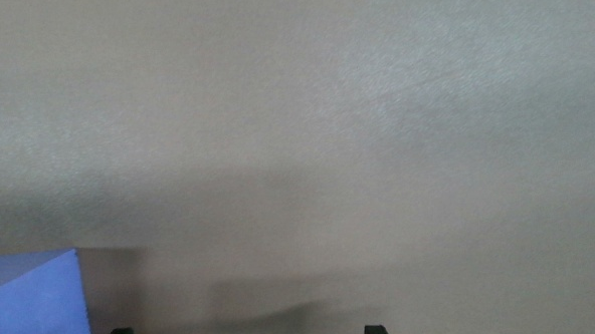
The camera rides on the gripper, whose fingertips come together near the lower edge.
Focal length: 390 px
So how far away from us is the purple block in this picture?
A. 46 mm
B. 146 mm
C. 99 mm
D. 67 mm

B. 146 mm

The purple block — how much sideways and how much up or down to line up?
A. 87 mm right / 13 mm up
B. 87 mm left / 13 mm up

B. 87 mm left / 13 mm up

